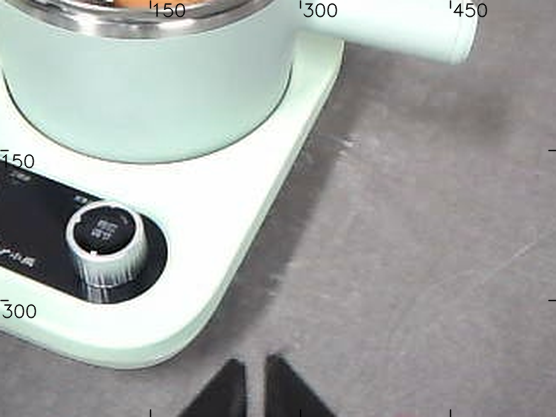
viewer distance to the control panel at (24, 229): 34 centimetres
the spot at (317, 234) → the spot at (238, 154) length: 7 centimetres
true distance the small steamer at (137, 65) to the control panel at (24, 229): 9 centimetres
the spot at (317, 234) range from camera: 42 centimetres
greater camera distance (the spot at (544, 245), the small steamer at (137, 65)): The spot at (544, 245)
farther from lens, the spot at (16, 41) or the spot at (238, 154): The spot at (238, 154)
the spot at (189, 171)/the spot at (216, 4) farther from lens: The spot at (189, 171)
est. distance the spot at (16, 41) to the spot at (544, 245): 29 centimetres
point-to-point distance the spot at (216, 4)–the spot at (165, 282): 12 centimetres
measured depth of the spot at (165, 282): 33 centimetres
